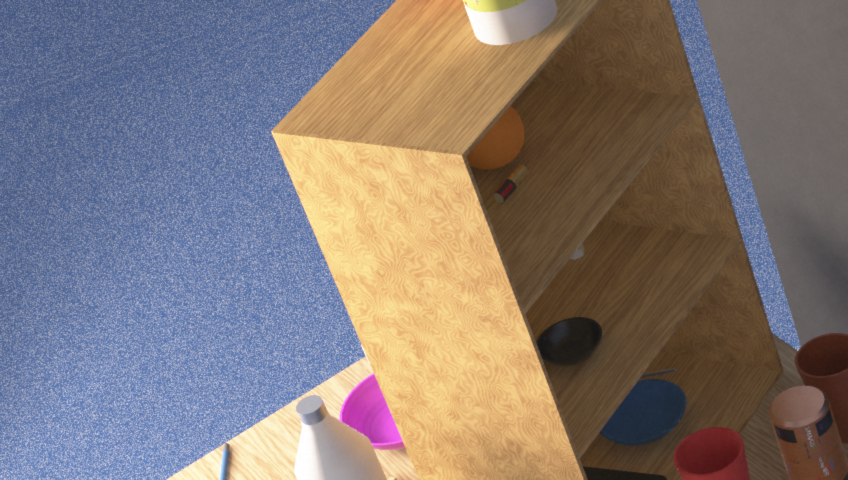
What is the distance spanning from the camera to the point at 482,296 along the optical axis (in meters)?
2.579

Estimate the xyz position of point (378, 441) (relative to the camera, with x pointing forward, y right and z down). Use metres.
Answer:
(3.124, -0.055, 0.245)

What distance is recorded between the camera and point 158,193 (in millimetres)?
5576

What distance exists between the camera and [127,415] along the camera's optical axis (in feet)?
16.240

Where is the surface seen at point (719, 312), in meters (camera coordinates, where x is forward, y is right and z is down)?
(2.985, 0.343, 0.084)

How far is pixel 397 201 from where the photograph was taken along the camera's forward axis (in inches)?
100.63

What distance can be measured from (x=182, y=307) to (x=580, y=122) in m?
2.486

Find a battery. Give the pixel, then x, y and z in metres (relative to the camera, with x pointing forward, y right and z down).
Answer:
(511, 184), at (2.731, 0.093, -0.059)

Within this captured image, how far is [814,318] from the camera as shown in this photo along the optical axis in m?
3.563

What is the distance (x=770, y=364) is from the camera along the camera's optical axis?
2.994 m

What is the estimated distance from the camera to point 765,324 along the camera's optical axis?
295.3 centimetres

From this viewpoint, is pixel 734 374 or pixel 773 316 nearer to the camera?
pixel 734 374

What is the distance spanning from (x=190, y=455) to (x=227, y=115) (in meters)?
1.183

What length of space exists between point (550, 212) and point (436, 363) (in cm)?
19.9

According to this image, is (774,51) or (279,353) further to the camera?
(279,353)

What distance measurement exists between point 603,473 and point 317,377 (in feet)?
6.436

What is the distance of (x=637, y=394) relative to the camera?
3018 mm

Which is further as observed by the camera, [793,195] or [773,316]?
[773,316]
